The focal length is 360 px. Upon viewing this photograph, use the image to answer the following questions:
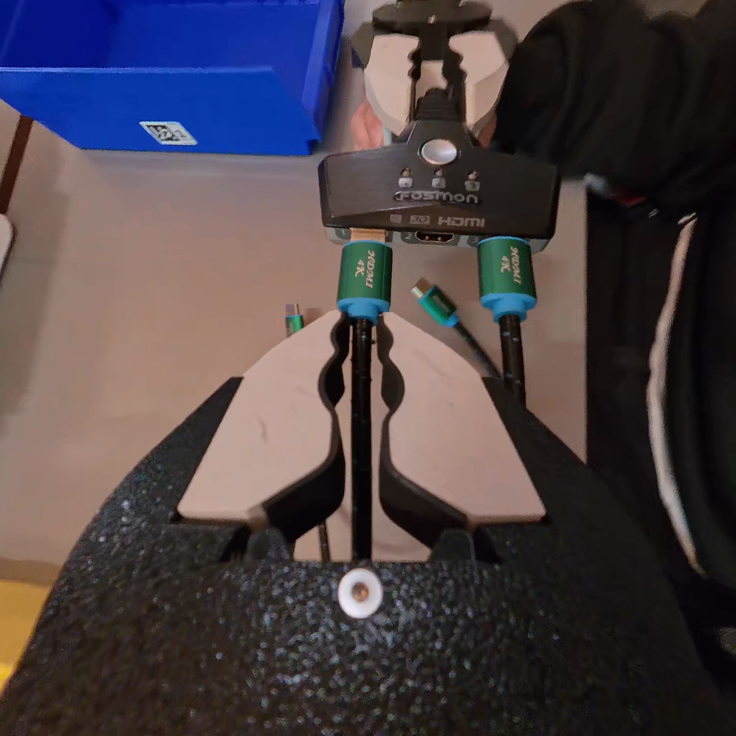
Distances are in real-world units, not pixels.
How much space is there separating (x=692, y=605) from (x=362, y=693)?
0.439 meters

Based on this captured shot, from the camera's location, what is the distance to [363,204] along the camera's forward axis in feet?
0.448

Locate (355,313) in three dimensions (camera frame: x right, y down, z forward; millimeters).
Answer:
(-5, -20, 130)

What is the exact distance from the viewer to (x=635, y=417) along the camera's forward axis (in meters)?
0.324

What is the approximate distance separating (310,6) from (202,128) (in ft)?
0.651

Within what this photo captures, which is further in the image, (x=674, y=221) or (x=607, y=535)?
(x=674, y=221)

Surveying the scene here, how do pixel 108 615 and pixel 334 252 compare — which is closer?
pixel 108 615

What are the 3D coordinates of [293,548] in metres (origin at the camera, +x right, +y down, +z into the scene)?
(-0.059, 0.141, 0.294)

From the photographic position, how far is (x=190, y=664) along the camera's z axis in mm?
45

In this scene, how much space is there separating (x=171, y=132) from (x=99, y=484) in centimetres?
33.0

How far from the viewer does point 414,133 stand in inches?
5.69

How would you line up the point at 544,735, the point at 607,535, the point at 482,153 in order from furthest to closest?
the point at 482,153, the point at 607,535, the point at 544,735

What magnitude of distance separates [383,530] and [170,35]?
55.7 cm

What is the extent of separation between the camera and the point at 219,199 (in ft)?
1.134

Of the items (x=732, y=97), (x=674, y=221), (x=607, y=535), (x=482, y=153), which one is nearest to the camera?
(x=607, y=535)

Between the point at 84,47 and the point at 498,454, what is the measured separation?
0.568 m

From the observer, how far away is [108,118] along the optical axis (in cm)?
31.1

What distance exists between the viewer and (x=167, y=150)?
0.355 m

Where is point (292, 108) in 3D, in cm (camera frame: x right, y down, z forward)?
(-6.0, -20.8, 27.3)

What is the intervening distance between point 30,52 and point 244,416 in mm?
485

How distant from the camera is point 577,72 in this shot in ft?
0.829

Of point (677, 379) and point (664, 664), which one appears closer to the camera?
point (664, 664)

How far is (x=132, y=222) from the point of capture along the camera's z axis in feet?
1.161
